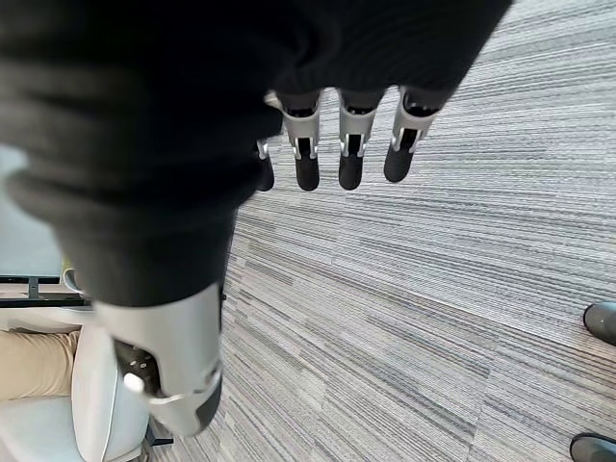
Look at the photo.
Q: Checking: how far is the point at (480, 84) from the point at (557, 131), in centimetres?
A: about 17.2 centimetres
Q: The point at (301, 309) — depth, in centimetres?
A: about 87.4 centimetres
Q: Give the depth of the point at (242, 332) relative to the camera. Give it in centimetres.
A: about 106.5 centimetres
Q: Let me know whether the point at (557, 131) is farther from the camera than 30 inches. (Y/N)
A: N
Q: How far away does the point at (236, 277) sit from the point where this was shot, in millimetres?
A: about 1133 millimetres
